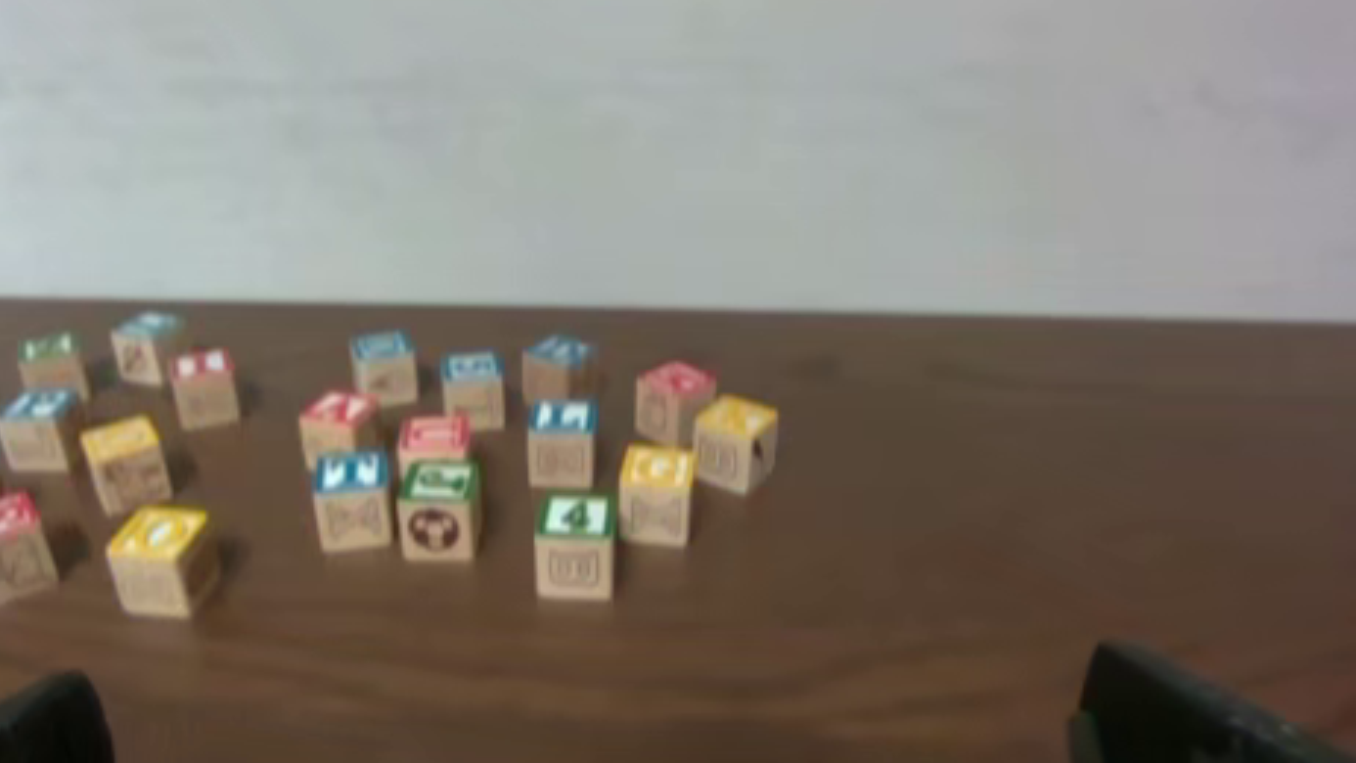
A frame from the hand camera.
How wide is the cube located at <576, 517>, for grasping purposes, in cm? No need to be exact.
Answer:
3
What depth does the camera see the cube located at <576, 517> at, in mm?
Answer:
376
